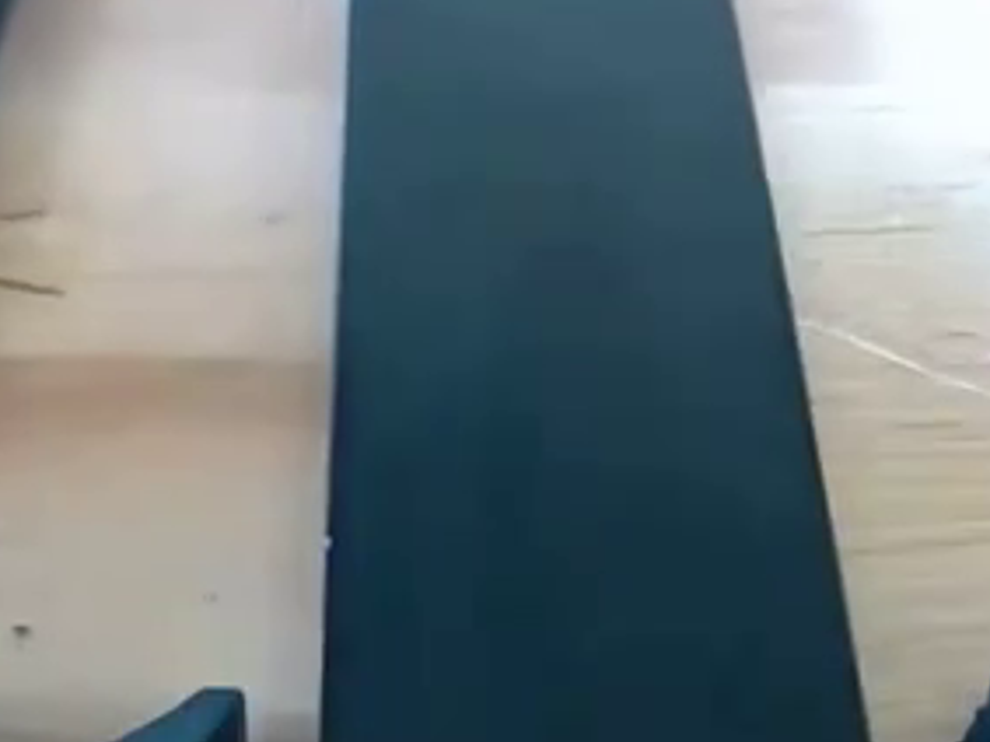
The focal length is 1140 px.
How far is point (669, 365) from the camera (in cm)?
11.5
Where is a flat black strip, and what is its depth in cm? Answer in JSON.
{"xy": [592, 428], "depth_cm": 11.2}
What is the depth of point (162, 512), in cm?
12.0
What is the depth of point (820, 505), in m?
0.11
